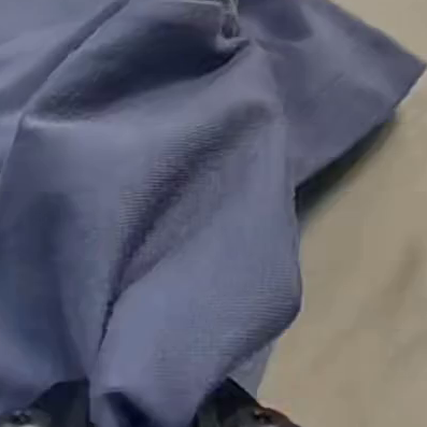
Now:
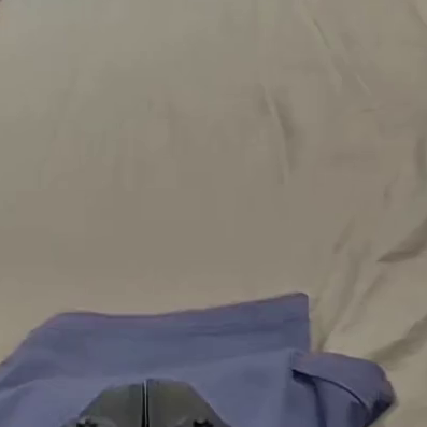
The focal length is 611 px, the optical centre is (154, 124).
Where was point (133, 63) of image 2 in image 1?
out of view
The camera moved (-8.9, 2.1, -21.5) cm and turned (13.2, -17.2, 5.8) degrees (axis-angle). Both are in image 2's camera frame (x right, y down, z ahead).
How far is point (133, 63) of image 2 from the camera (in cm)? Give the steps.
In image 1: out of view, so can't triangulate
Estimated depth: about 66.1 cm
